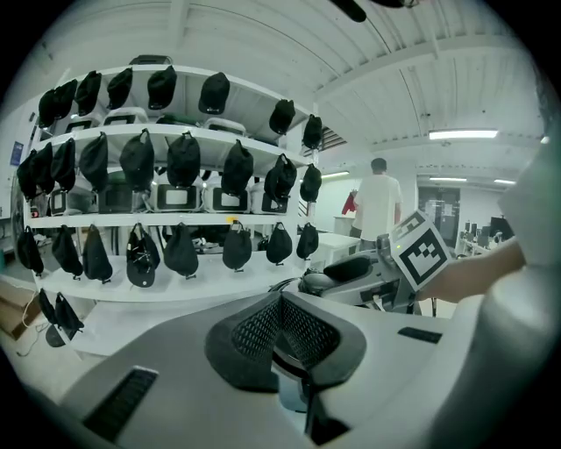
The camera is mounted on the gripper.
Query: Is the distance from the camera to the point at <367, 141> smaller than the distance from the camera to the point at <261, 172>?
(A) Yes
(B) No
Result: B
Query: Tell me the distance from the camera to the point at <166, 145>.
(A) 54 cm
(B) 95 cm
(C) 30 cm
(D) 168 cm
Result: A
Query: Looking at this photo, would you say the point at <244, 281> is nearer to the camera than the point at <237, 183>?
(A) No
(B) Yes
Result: A
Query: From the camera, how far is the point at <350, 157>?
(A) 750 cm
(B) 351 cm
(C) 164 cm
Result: B
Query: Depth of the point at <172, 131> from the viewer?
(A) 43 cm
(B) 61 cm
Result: A
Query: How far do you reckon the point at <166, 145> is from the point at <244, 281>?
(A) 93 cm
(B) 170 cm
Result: A
